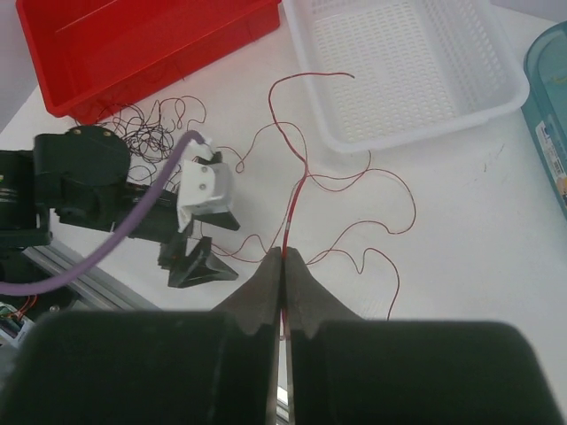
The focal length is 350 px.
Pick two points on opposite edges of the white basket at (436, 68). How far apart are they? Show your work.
Actual size ≈ 26.7 cm
Edge pixels: (306, 81), (503, 34)
Apparent size = √((503 − 306)² + (81 − 34)²) = 203 px
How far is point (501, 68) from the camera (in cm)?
45.4
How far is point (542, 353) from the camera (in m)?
0.434
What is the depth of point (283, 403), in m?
0.109
